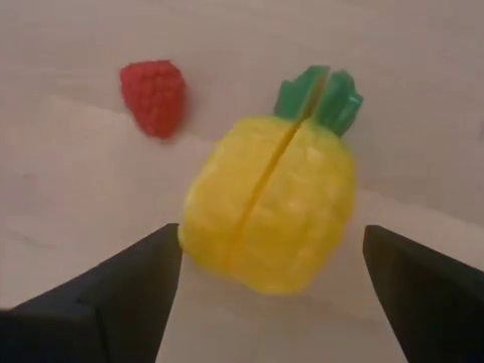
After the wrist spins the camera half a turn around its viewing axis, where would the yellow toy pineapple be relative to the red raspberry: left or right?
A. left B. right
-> A
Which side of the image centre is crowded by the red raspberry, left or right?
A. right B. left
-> B
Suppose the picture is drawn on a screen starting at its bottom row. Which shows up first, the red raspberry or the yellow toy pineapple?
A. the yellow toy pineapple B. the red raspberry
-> A
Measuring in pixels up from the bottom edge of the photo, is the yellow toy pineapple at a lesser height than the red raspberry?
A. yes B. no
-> A
